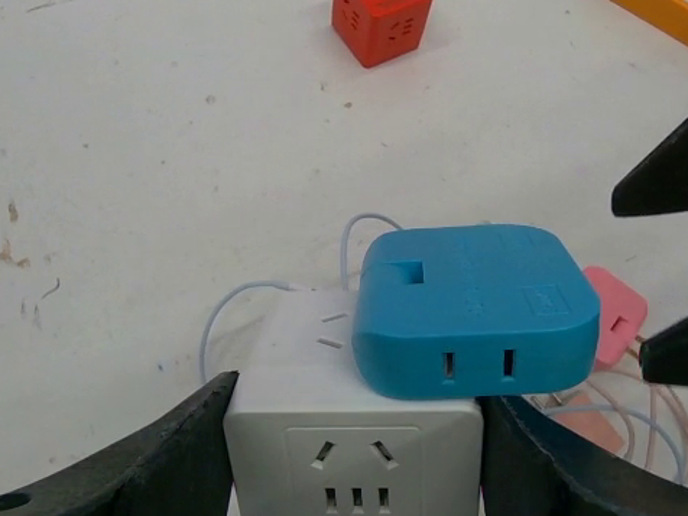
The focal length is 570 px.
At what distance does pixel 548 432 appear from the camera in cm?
9.5

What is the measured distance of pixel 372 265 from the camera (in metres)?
0.15

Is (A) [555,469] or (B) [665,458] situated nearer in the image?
(A) [555,469]

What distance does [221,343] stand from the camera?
1.218 feet

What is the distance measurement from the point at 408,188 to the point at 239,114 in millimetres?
145

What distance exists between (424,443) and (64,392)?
301 mm

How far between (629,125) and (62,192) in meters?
0.46

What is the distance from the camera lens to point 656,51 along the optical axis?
51.7 cm

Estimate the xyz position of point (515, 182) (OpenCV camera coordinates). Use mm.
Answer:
(136, -59, 440)

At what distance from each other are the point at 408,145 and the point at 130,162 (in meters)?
0.21

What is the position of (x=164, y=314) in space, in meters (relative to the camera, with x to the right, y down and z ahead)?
(-0.117, 0.037, 0.378)

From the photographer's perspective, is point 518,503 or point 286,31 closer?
point 518,503

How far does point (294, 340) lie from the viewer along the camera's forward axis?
0.471 ft

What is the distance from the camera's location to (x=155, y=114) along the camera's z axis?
448 millimetres

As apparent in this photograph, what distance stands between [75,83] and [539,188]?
0.37m

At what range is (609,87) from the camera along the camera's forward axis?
49.2 centimetres

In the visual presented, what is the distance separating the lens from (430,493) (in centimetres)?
12.6

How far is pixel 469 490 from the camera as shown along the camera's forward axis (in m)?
0.12

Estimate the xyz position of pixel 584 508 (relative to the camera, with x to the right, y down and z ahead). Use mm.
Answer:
(29, 31, 65)

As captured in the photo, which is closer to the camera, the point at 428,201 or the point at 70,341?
the point at 70,341

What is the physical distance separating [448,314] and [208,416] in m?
0.05

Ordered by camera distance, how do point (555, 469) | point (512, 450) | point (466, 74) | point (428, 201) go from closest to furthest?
point (555, 469) < point (512, 450) < point (428, 201) < point (466, 74)

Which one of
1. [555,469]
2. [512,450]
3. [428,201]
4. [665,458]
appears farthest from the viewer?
[428,201]
